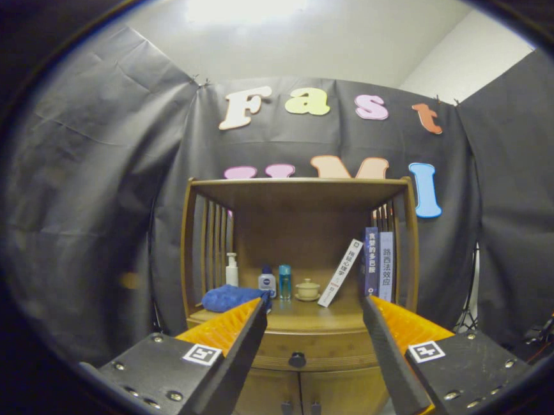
Operator: camera to the blue cloth seen at <233, 298> distance pls
Measure in cm. Roughly is fine. Answer in JSON.
Robot: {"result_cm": 49}
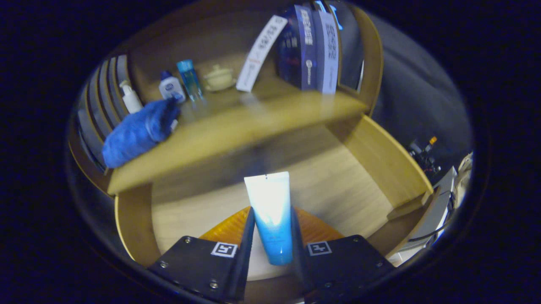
Operator: camera to point <329, 122> distance pls
Measure in cm. Roughly is fine. Answer in JSON.
Robot: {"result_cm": 18}
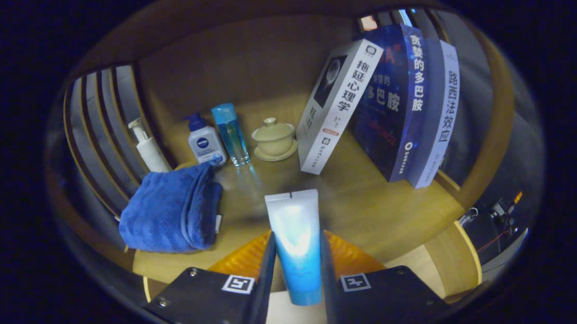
Operator: camera to the wooden back wall seen at <254, 63> distance pls
Measure in cm. Roughly is fine. Answer in JSON.
Robot: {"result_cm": 29}
